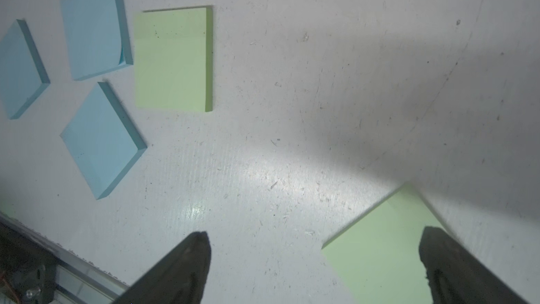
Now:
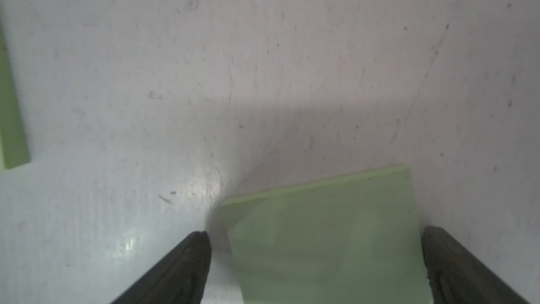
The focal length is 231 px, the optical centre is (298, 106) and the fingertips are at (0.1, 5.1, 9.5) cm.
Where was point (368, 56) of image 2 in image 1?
[402, 76]
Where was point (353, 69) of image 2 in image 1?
[391, 83]
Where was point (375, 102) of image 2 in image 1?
[402, 104]
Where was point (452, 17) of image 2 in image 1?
[460, 58]
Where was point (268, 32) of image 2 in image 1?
[344, 57]
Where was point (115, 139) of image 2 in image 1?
[254, 105]
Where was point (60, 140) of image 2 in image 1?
[227, 102]
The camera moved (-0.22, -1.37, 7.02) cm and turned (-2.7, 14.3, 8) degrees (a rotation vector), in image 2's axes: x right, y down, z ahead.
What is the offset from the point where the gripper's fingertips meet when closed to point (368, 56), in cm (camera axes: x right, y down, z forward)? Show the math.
Match in image 1: (402, 76)
Lens distortion: small
Without the rotation = (402, 76) rotated by (2.7, -14.3, -8) degrees = (334, 58)
Disparity in x = 334 - 368 = -34 px
Pixels from centre = 334 - 298 = 36 px
Depth = (focal length × move right - pixels from centre × move ahead) / disparity = (231 × (-0.22) - 36 × 7.02) / (-34) = (-50.82 - 252.72) / (-34) = -303.54 / (-34) = 8.9 cm
Right of the camera = (x - centre x) × depth / focal length = (368 - 298) × 8.9 / 231 = 2.7 cm
Down from the camera = (y - centre y) × depth / focal length = (56 - 106) × 8.9 / 231 = -1.9 cm
From the fingertips = (right, down, depth) - fingertips = (2.7, -1.9, 8.9) - (0.1, 5.1, 9.5) = (2.6, -7.0, -0.6) cm
Between the fingers? no
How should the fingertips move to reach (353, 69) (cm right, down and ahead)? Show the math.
Match in image 1: (391, 83)
Lens distortion: small
Without the rotation = (391, 83) rotated by (2.7, -14.3, -8) degrees = (325, 66)
Disparity in x = 325 - 353 = -28 px
Pixels from centre = 325 - 298 = 27 px
Depth = (focal length × move right - pixels from centre × move ahead) / disparity = (231 × (-0.22) - 27 × 7.02) / (-28) = (-50.82 - 189.54) / (-28) = -240.36 / (-28) = 8.6 cm
Right of the camera = (x - centre x) × depth / focal length = (353 - 298) × 8.6 / 231 = 2.0 cm
Down from the camera = (y - centre y) × depth / focal length = (69 - 106) × 8.6 / 231 = -1.4 cm
From the fingertips = (right, down, depth) - fingertips = (2.0, -1.4, 8.6) - (0.1, 5.1, 9.5) = (1.9, -6.5, -0.9) cm
Between the fingers? no
